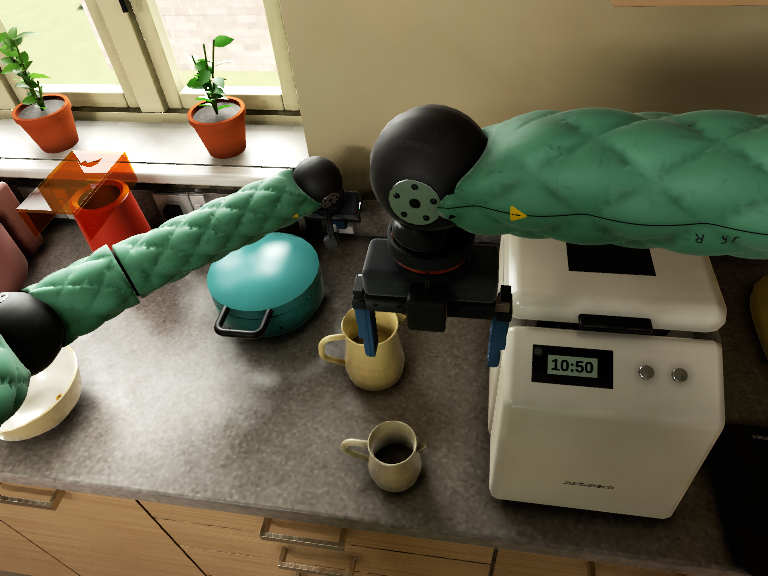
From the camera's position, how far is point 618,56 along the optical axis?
88.3 centimetres

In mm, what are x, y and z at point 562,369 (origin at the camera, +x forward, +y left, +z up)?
(641, -205, -93)

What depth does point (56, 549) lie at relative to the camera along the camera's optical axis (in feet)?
4.17

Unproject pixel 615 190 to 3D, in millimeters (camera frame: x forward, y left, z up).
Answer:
(326, -135, 57)

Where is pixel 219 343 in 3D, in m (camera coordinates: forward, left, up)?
(1.036, 0.305, -0.103)

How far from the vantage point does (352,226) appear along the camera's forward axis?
3.914 feet

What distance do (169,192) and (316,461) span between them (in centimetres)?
69.3

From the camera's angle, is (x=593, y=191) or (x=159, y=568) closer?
(x=593, y=191)

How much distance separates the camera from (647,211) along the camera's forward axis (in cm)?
32.3

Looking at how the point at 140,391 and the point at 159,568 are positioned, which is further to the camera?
the point at 159,568

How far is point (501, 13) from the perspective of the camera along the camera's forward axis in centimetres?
86.3

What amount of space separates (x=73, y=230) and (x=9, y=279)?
201 mm

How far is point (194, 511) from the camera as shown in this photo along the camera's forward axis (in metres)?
0.94

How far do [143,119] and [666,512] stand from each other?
50.72 inches

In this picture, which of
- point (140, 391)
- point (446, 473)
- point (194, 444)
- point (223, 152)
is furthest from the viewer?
point (223, 152)

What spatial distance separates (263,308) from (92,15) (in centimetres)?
73.5

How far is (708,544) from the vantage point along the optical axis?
743mm

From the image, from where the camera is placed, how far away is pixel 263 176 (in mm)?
1120

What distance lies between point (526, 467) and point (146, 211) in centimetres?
99.2

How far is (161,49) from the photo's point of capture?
1182mm

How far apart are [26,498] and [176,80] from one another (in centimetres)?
89.8

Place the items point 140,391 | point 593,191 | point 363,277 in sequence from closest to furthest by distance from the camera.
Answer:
point 593,191 < point 363,277 < point 140,391

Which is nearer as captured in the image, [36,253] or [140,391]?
[140,391]
